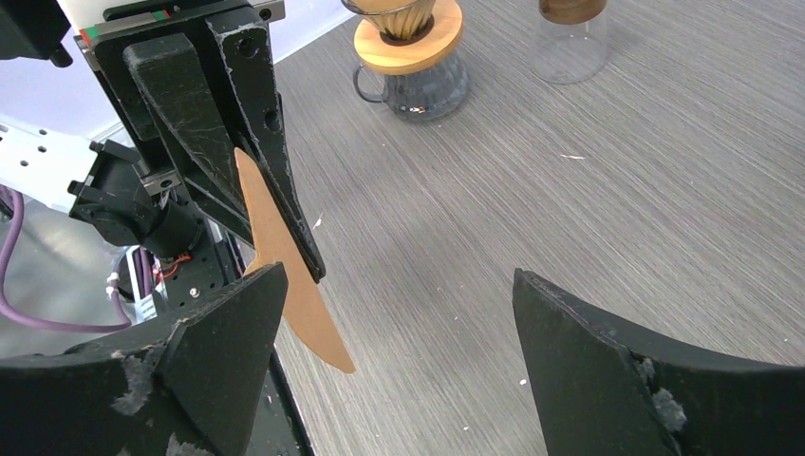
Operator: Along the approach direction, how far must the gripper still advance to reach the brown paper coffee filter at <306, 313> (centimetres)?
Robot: About 1.2 centimetres.
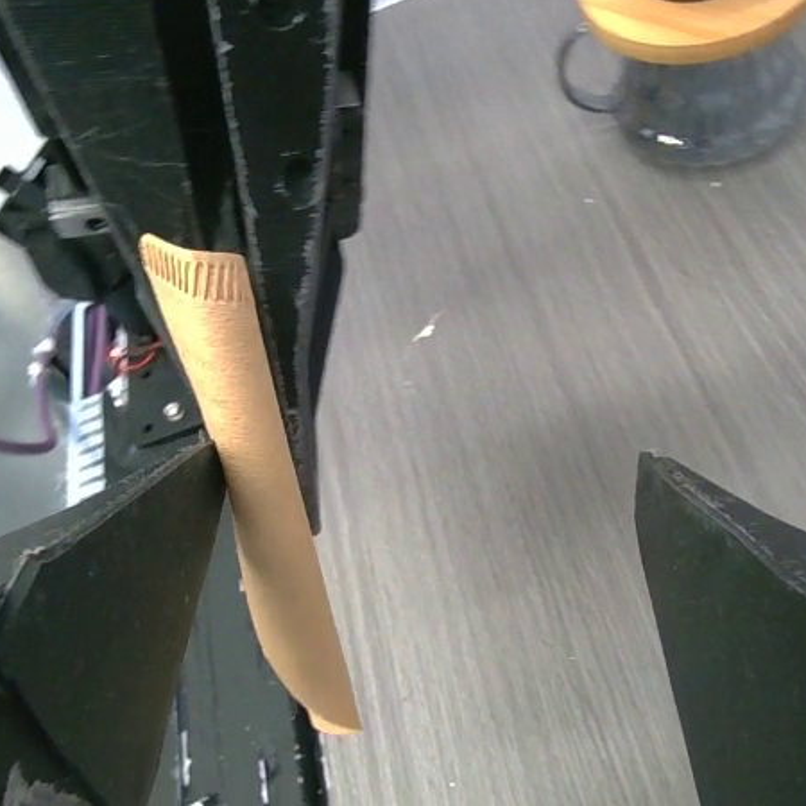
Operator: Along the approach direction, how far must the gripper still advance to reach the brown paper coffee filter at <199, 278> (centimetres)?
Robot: About 2.3 centimetres.
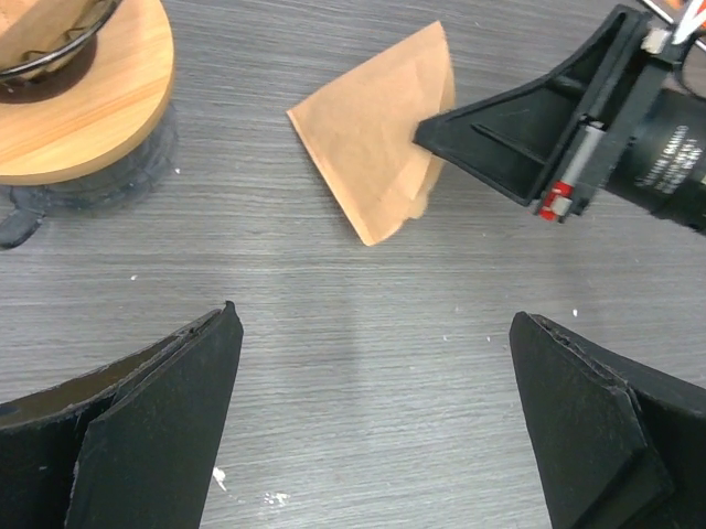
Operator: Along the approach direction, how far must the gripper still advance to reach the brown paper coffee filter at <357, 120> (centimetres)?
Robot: About 18.4 centimetres.
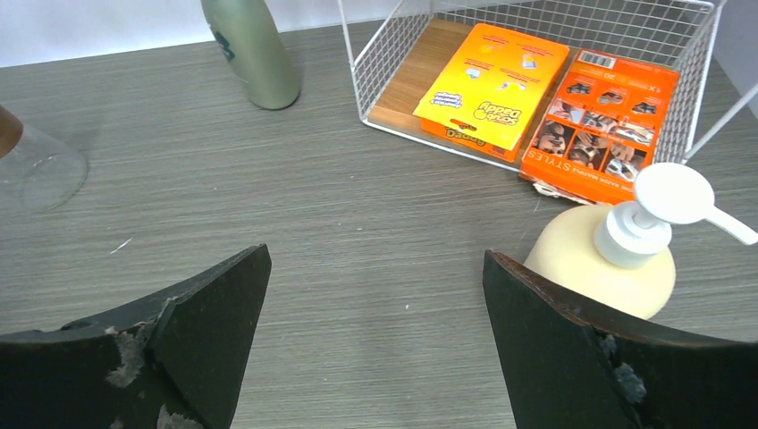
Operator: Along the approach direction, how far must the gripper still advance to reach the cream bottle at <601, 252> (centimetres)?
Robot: About 3.6 centimetres.
